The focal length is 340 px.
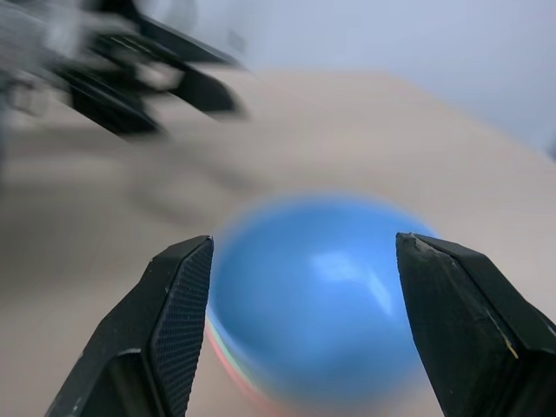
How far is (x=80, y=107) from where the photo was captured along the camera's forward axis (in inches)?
8.85

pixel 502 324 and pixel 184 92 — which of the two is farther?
pixel 184 92

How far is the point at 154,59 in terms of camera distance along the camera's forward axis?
0.239 metres

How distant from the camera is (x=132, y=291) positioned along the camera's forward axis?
69 millimetres

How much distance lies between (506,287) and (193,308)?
0.067m

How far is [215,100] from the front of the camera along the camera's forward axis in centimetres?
26.1

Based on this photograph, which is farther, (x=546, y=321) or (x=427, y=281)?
(x=427, y=281)

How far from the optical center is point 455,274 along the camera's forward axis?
71 millimetres

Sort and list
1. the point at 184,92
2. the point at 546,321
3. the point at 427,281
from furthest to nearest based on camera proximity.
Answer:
the point at 184,92 > the point at 427,281 > the point at 546,321

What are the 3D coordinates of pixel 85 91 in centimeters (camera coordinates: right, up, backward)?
(-12.1, 7.5, -21.9)

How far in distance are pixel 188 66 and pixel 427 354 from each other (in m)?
0.238

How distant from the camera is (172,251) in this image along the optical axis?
0.085 metres

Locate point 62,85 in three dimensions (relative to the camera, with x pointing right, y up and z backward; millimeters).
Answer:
(-137, 79, -219)

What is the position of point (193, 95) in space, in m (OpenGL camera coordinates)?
(-0.061, 0.085, -0.259)

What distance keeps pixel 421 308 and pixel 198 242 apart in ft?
0.198

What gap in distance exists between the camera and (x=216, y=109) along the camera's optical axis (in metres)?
0.264

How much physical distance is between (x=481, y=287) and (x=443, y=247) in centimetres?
1.5

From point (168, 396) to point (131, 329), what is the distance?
0.015m

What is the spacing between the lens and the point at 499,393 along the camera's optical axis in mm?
60

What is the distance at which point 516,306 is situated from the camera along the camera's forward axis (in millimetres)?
62

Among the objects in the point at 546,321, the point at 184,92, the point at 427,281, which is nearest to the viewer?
the point at 546,321
